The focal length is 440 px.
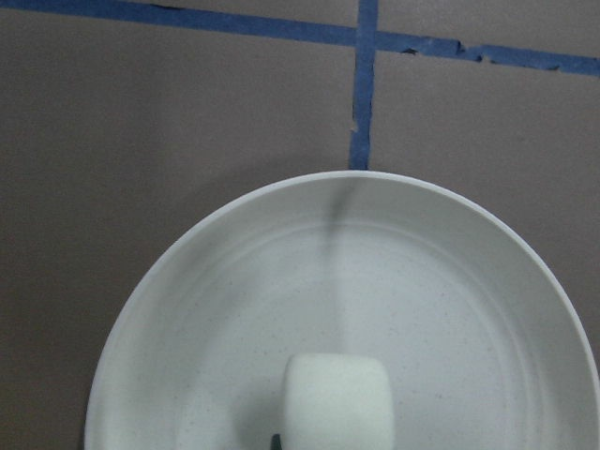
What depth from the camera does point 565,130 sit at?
0.217 metres

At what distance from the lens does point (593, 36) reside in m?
0.225

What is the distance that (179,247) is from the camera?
0.164 metres

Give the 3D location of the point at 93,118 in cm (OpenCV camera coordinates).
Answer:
(-9.3, -4.9, 19.5)

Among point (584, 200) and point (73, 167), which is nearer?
point (73, 167)

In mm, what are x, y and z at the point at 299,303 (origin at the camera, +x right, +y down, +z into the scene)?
(0, 33, 190)

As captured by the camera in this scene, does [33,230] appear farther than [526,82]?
No

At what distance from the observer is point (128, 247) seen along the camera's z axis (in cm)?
19.0

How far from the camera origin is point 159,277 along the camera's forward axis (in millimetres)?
164

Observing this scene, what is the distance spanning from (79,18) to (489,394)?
25.2 cm

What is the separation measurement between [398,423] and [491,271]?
7.7cm

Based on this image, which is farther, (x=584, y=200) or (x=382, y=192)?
(x=584, y=200)

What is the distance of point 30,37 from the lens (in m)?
0.197

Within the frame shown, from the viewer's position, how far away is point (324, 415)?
0.422 ft

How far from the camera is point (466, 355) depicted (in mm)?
194

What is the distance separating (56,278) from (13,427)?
0.062m

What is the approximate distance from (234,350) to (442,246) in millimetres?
100

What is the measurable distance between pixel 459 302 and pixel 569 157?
0.309 ft

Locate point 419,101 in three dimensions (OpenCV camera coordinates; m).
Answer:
(0.058, -0.061, 0.211)

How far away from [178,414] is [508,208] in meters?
0.175

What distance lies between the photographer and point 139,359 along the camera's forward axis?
169 millimetres
